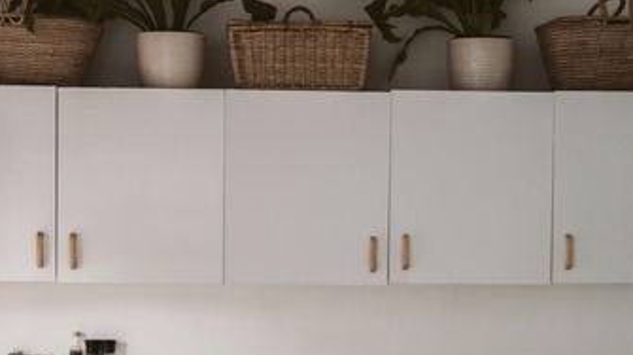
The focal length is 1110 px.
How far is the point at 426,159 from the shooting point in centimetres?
344

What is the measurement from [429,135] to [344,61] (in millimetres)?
346

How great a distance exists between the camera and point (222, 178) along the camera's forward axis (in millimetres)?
3387

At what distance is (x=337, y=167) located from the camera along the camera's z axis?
3.42 m

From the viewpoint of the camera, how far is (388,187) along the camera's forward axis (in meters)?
3.43

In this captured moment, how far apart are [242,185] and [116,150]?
0.40 meters

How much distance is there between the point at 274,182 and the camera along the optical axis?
3.40m

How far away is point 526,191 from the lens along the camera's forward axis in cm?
347

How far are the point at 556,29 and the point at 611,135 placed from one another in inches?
14.7

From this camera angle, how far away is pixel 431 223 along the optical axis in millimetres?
3437

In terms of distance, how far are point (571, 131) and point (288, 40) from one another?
922 mm

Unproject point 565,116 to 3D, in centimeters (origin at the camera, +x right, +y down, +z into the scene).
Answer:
(77, -19, 349)

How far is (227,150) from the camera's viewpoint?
339 cm

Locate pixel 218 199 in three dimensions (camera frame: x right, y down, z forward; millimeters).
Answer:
(-301, 67, 3382)

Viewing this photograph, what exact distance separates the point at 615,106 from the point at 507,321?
81cm

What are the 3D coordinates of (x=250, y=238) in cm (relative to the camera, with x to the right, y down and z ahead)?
(-20, 19, 339)

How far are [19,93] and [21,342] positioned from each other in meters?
0.86

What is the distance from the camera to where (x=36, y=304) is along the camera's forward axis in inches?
143
